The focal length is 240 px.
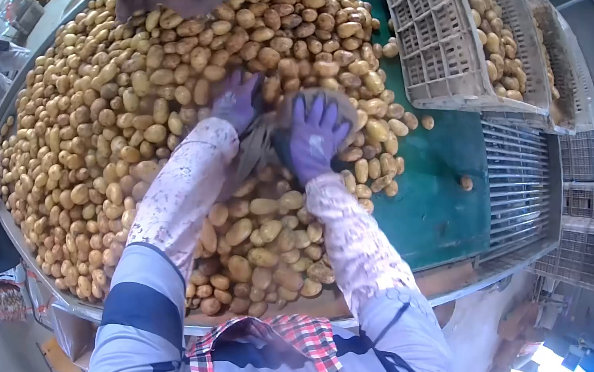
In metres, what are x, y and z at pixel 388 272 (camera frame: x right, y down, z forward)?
(0.125, 0.116, 0.299)

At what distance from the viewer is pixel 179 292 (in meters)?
0.211

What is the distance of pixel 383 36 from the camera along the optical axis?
575mm

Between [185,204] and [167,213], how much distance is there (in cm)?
3.0

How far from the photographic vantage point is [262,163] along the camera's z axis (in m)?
0.410

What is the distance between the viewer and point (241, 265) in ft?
1.460

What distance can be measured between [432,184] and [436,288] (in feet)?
0.904

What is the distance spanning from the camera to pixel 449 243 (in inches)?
22.49

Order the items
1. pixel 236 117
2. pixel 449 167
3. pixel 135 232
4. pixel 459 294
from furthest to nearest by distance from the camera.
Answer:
pixel 449 167 → pixel 459 294 → pixel 236 117 → pixel 135 232

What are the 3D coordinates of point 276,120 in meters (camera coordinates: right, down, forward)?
(-0.038, -0.123, 0.445)

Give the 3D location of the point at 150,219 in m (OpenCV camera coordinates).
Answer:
(-0.163, 0.036, 0.234)

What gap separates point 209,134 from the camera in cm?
33.8

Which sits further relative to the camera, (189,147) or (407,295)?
(189,147)

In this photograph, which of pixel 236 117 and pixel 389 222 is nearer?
pixel 236 117

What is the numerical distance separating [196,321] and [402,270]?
419 mm

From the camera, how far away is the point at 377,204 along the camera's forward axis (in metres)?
0.556

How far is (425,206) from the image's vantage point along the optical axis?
57.3 cm

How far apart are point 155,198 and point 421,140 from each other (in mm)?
609

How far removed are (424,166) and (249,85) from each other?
1.542ft

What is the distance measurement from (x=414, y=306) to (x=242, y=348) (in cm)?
21.7

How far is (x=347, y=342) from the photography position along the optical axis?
0.236 m

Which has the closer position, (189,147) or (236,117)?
(189,147)

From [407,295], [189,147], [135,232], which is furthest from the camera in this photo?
[189,147]
